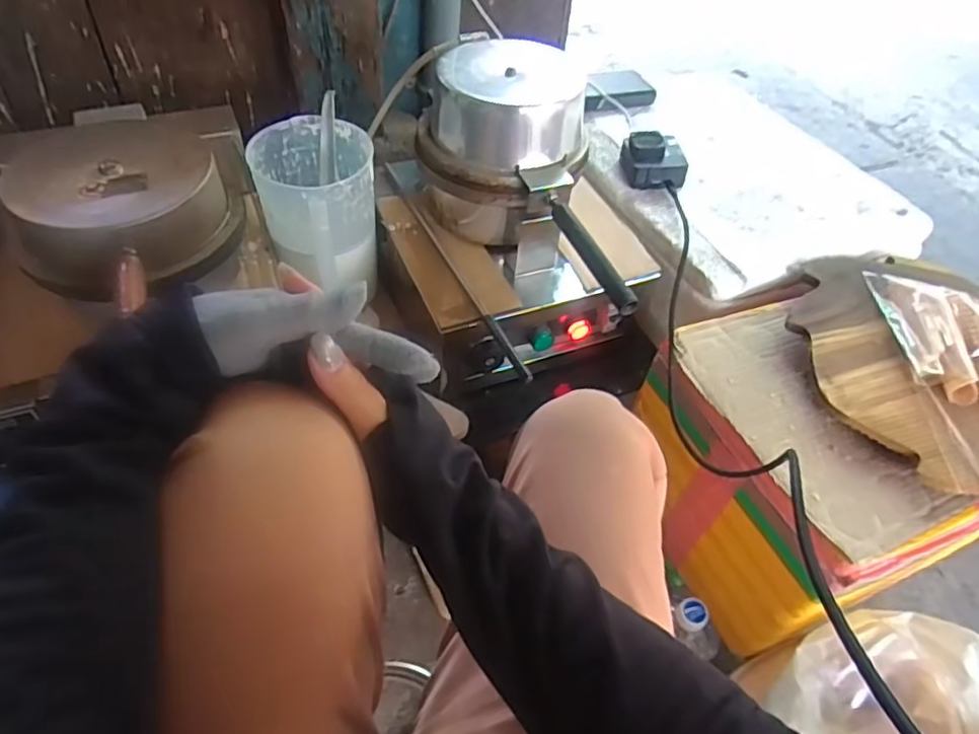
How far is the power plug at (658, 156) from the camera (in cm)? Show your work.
Endpoints: (619, 161), (687, 161)
True size ≈ 8.9 cm
Size in the image = 687 − 619 = 68 px
Focal length ≈ 640 px
Distance = focal length × true size / size in the image = 640 × 8.9 / 68 = 83.8 cm
